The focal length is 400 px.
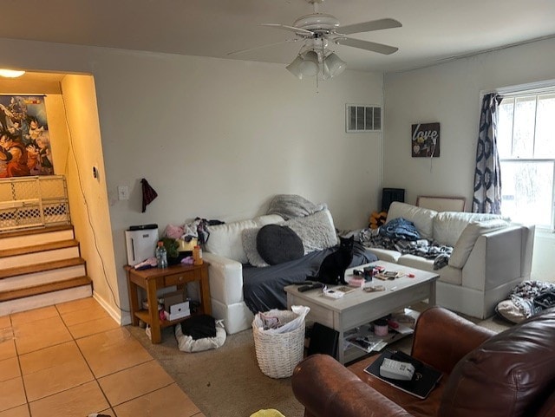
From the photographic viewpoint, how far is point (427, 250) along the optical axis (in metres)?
4.01

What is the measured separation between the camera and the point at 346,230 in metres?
5.19

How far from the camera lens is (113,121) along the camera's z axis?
11.3 ft

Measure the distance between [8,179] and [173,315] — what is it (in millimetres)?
3087

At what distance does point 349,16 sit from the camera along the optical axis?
9.19ft

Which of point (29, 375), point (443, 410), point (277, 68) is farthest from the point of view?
point (277, 68)

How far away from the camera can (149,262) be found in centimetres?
343

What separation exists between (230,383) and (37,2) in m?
2.57

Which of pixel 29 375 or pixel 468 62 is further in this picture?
pixel 468 62

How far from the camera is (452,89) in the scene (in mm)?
4539

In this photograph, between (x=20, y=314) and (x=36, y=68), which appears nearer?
(x=36, y=68)

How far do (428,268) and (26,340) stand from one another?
3595mm

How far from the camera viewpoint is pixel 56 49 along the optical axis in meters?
3.15

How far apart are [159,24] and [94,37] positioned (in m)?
0.61

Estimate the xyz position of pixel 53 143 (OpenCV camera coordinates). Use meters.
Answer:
(-2.85, -0.83, 5.14)

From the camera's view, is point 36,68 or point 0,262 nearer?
point 36,68

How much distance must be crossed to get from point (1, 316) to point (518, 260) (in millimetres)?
4955

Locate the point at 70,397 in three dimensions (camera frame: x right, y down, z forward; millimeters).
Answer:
(-1318, 1205, 2576)

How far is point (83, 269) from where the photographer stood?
4.60 metres

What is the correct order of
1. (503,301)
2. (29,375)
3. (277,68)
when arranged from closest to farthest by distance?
(29,375) < (503,301) < (277,68)

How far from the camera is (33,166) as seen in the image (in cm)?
507

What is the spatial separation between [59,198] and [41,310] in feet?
5.02

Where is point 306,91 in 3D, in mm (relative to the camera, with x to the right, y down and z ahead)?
(331, -1336, 4613)
